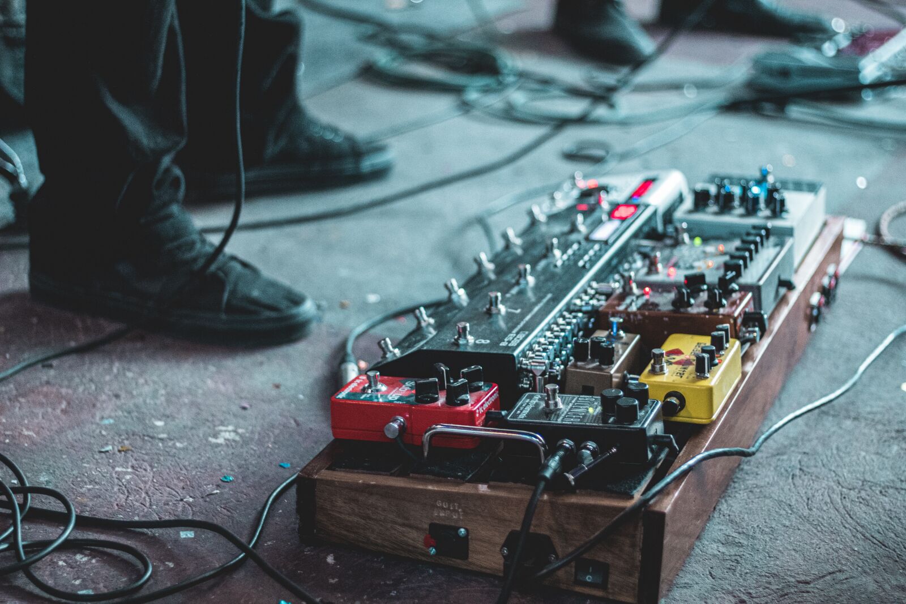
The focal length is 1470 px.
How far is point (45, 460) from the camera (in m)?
1.23
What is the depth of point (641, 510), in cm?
100.8
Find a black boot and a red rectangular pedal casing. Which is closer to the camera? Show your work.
Black boot: pixel (158, 279), depth ≈ 146.9 cm
Red rectangular pedal casing: pixel (401, 404), depth ≈ 109.2 cm
Compare the depths: 109.2 < 146.9
Answer: red rectangular pedal casing
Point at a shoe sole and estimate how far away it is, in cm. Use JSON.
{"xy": [178, 318], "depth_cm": 146.1}
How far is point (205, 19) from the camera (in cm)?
162.6
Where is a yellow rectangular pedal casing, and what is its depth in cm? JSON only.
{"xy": [688, 380], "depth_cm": 110.3}
